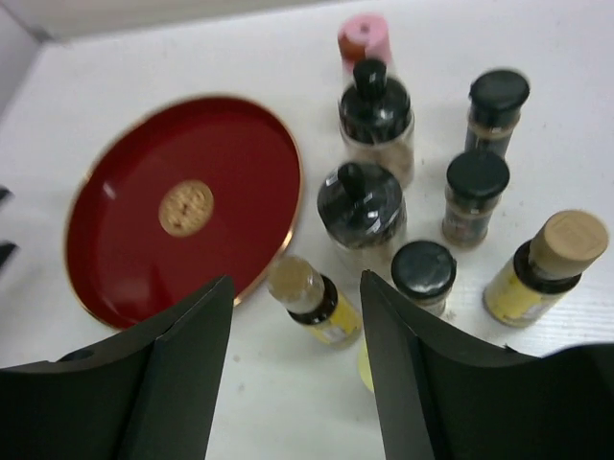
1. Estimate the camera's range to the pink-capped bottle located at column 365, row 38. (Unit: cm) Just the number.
33.5
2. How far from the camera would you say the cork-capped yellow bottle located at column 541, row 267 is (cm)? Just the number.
20.2
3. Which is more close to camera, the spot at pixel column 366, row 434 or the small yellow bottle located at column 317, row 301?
small yellow bottle located at column 317, row 301
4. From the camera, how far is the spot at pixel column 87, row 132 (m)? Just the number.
0.559
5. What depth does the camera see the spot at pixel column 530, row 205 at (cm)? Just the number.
34.4
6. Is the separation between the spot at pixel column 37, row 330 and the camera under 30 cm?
no
